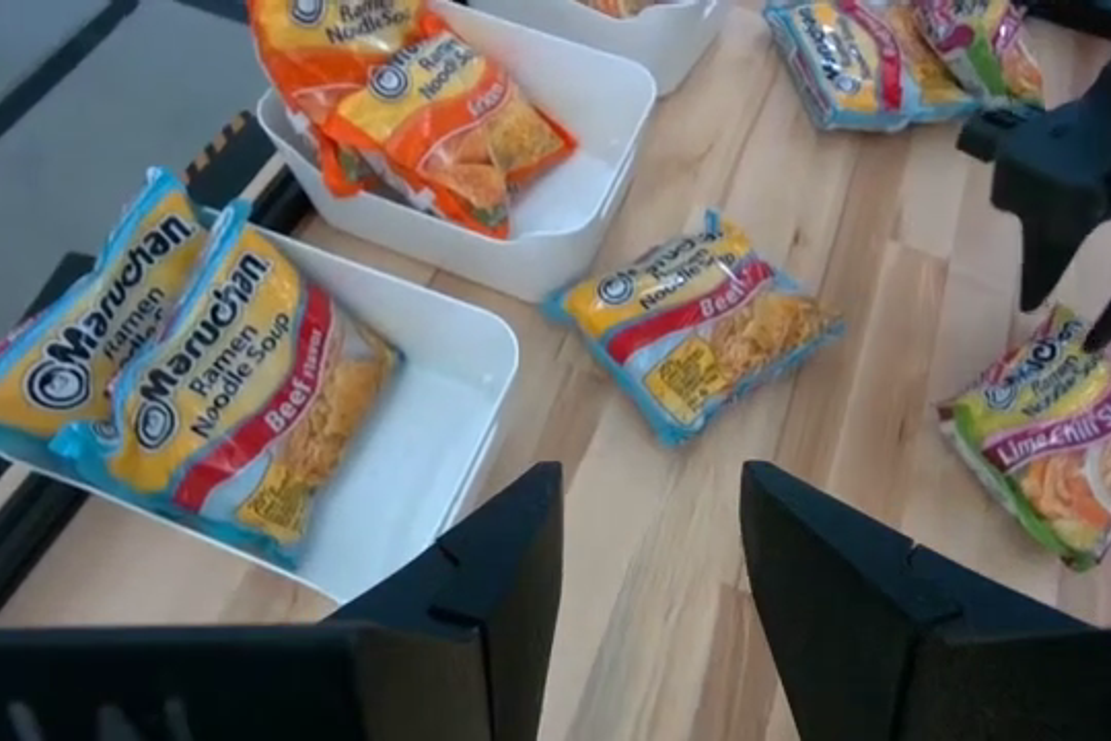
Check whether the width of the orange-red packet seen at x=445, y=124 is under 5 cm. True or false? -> False
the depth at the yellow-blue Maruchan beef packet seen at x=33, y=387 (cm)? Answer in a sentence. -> Looking through the camera, the yellow-blue Maruchan beef packet seen at x=33, y=387 is about 25.5 cm away.
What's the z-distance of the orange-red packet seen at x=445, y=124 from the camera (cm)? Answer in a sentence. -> The camera sees the orange-red packet seen at x=445, y=124 at a depth of 36.7 cm.
